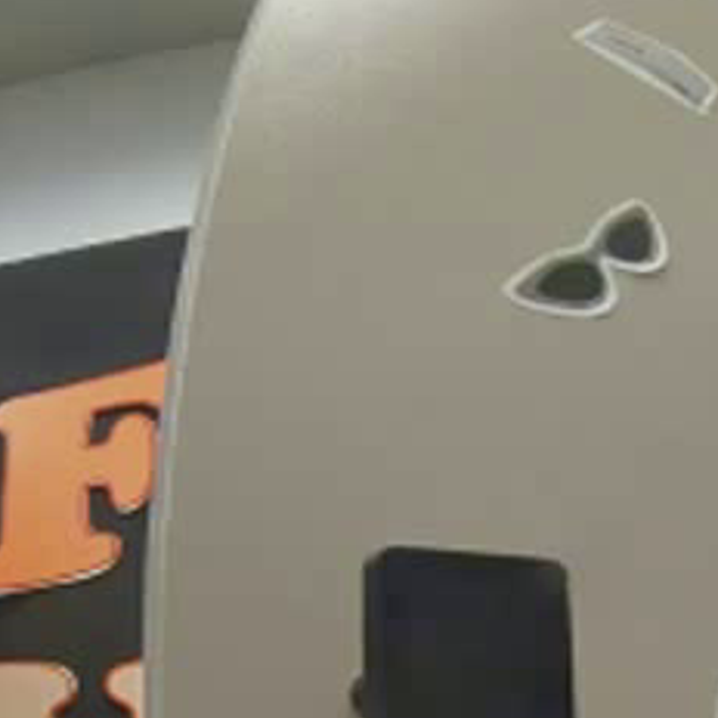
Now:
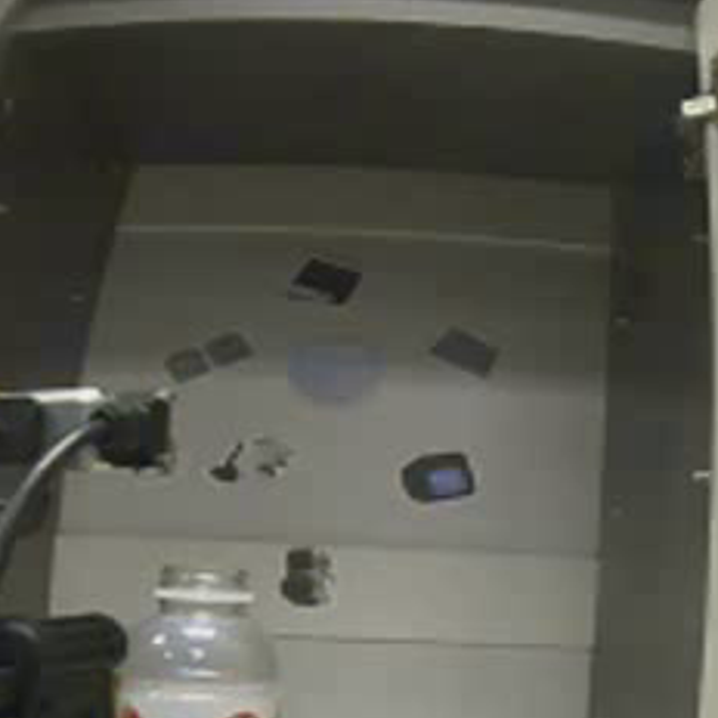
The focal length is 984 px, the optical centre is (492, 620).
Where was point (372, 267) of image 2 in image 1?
hidden
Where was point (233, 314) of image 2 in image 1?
hidden
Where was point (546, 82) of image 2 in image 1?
out of view
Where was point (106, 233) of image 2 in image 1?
hidden
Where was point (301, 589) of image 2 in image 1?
out of view
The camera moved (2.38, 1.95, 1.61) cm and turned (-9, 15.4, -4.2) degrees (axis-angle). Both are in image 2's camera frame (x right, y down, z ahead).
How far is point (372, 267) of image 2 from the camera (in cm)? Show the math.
Same point in image 1: hidden, so can't triangulate
Depth by eye: about 65.9 cm
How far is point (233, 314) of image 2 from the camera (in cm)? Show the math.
Same point in image 1: hidden, so can't triangulate
Depth by eye: about 64.1 cm
